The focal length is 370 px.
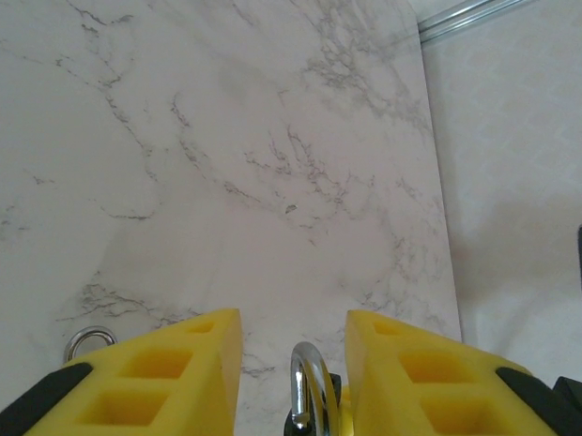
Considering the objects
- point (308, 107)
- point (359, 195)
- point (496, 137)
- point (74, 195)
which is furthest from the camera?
point (496, 137)

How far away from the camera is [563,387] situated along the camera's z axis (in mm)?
122

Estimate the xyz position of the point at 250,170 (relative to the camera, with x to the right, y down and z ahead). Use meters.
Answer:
(-0.026, -0.031, 0.234)

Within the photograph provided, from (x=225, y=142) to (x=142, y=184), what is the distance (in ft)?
0.212

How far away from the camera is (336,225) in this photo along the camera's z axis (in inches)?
12.23

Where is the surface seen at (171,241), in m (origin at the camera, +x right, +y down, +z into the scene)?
(-0.059, 0.011, 0.180)

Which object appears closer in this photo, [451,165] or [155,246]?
[155,246]

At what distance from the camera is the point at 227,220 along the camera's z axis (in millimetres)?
213

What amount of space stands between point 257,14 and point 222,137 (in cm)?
11.2

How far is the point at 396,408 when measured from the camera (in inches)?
2.15

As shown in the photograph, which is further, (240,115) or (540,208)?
(540,208)

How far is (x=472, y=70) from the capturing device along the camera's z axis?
64.1 centimetres

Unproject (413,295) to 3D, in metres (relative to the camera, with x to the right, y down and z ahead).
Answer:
(0.144, 0.091, 0.432)

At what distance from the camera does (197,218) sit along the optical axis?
7.69 inches

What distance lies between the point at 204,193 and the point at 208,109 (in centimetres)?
5.2

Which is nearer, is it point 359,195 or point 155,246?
point 155,246

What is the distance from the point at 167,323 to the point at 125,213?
0.055m

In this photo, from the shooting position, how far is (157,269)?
0.172m

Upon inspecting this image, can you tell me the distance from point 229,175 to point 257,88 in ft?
0.244

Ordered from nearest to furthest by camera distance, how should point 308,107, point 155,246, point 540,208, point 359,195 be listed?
point 155,246 → point 308,107 → point 359,195 → point 540,208

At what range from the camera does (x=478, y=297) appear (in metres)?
0.608

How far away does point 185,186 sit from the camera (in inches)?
7.57

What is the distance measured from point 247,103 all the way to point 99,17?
0.098m
